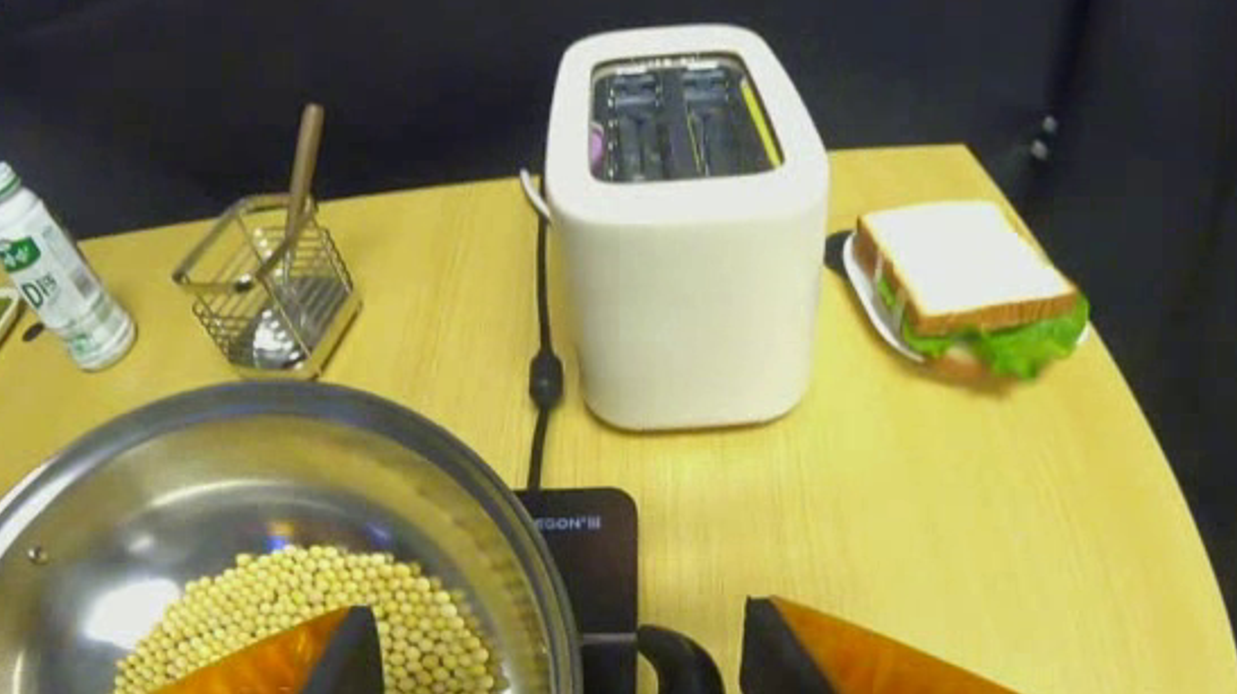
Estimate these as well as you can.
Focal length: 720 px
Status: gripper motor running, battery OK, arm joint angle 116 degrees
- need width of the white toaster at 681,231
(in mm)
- Around 110 mm
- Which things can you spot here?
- Toaster, sandwich, pan, wire basket, bottle, cable, cooktop
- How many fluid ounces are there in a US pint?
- 16 fluid ounces
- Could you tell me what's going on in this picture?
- A robot's gripper hovers over a wooden table holding a pan of round yellow beans, a white toaster, a sandwich on a plate, a wire basket and a white bottle.
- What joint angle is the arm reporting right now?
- The arm is reporting a joint angle of 116 degrees.
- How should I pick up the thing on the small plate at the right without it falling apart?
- Grip it gently from both sides and keep it level so the layers don't slip or get squashed.
